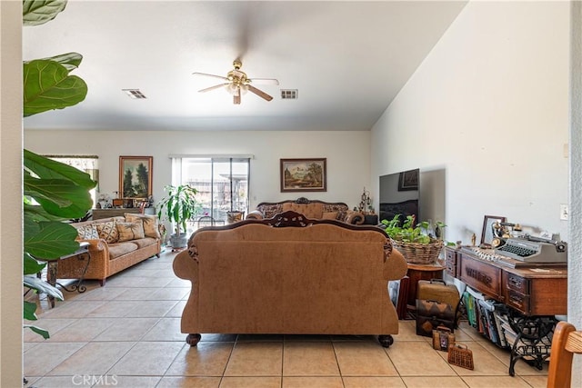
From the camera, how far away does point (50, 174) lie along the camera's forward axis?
725 millimetres

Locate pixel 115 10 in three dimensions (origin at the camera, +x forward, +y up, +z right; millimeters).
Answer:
(2525, 1855, -1777)

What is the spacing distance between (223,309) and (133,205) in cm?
559

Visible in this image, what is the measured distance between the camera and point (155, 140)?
22.0 feet

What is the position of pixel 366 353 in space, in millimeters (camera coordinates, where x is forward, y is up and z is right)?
(1941, -1243, 589)

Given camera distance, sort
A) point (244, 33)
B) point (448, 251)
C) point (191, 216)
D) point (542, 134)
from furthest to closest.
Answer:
point (191, 216)
point (244, 33)
point (448, 251)
point (542, 134)

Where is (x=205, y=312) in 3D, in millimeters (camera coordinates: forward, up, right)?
(1983, -938, -674)

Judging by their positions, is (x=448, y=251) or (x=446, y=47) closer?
(x=448, y=251)

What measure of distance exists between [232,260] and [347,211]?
4.54 metres

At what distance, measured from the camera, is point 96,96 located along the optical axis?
452cm

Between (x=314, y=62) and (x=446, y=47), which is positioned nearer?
(x=446, y=47)

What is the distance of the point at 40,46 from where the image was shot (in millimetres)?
3033

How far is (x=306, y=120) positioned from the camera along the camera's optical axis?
588 cm

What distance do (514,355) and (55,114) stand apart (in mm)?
8134

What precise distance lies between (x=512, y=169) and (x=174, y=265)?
283cm

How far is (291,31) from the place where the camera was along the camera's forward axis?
2.82 m

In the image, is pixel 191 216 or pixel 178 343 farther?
pixel 191 216

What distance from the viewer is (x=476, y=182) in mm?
2447

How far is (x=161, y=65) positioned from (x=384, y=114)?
4.25 m

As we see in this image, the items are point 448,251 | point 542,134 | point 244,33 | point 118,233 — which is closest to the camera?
point 542,134

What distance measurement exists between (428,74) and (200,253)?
3.53 m

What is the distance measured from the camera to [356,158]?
6.73 m

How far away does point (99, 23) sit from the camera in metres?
2.70
